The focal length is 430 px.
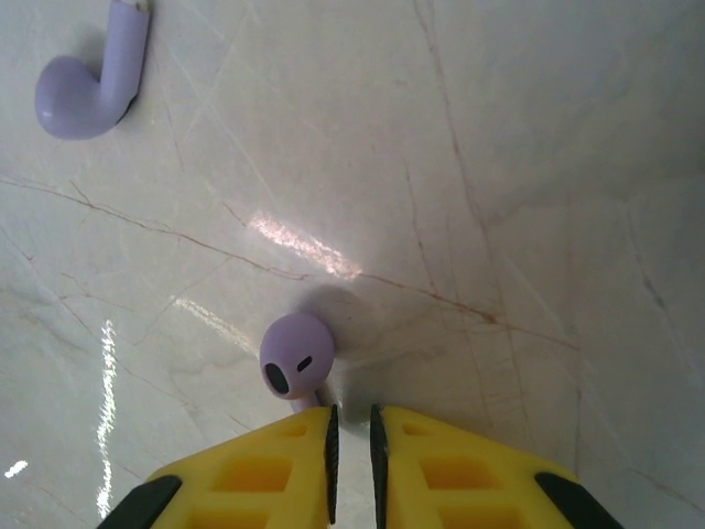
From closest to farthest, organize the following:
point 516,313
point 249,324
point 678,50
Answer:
point 678,50 → point 516,313 → point 249,324

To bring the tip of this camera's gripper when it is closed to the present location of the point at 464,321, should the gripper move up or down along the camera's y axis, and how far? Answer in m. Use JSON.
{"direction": "up", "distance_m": 0.026}

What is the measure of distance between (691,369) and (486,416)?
3.3 cm

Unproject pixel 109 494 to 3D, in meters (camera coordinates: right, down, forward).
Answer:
(-0.092, 0.088, 0.165)

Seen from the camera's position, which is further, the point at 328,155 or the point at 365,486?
the point at 365,486

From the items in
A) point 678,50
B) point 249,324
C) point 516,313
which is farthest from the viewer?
point 249,324

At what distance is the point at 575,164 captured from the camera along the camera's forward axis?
0.06 metres

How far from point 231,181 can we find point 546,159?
2.21 inches

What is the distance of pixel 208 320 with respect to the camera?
0.10m

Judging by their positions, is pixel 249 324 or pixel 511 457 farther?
pixel 249 324

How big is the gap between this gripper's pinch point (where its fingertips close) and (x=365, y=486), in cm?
2.0

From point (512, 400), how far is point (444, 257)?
2.9cm

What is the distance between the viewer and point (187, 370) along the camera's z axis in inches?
4.49

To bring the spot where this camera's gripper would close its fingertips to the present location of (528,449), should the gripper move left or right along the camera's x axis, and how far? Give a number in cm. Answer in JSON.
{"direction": "right", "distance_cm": 3.2}

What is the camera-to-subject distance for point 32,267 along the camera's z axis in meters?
0.13

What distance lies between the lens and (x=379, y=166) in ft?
0.23

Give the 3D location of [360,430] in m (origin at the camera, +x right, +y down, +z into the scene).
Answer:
(0.003, 0.036, 0.095)

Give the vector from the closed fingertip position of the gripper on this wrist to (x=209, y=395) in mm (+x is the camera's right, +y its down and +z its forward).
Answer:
(-38, -1, 21)

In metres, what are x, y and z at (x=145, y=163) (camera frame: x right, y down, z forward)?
(-0.043, -0.022, 0.093)

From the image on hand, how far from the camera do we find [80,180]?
10.3 centimetres

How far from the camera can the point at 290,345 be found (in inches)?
3.10

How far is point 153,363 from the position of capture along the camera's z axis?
0.392ft

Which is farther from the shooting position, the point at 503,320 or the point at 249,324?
the point at 249,324

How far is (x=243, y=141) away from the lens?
8.0 centimetres

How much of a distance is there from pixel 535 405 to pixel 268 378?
0.156 feet

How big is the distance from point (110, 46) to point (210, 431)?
0.10m

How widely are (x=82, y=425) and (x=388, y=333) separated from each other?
132 millimetres
